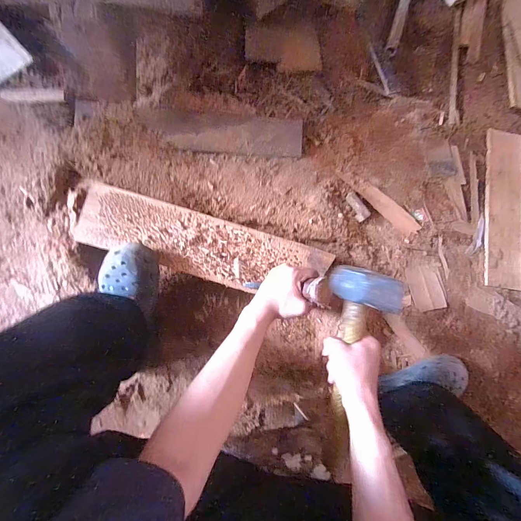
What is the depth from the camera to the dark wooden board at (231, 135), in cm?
63.3
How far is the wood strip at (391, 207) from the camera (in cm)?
70.2
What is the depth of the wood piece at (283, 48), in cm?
69.4
